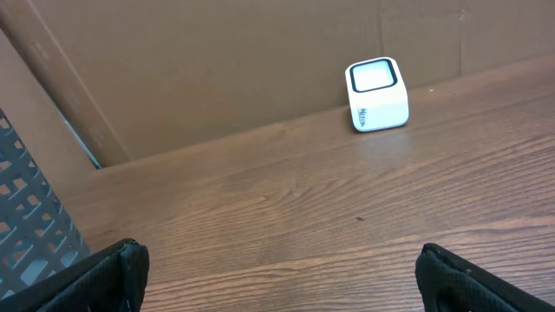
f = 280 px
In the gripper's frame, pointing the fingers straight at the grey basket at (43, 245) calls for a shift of 0.22 m to the left and 0.12 m down.
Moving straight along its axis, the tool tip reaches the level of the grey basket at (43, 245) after 0.13 m.
